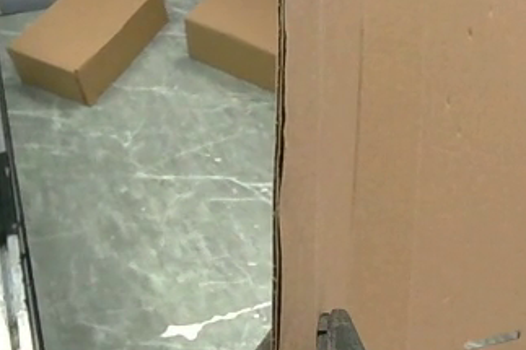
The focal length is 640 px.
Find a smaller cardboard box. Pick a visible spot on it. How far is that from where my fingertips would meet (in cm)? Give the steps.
Where the fingertips would meet: pixel (331, 315), depth ≈ 14.9 cm
Smaller cardboard box: pixel (101, 23), depth ≈ 75.6 cm
Forward = object depth - fingertip depth = 75.6 - 14.9 = 60.7 cm
Right of the fingertips ≈ -28.5 cm
Down from the fingertips ≈ -27.7 cm
Straight-line distance = √(forward² + right² + down²) = √(60.7² + (-28.5)² + (-27.7)²) = 72.6 cm
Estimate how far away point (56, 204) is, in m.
0.67
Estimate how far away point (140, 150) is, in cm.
72.3
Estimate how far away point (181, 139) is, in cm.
73.7
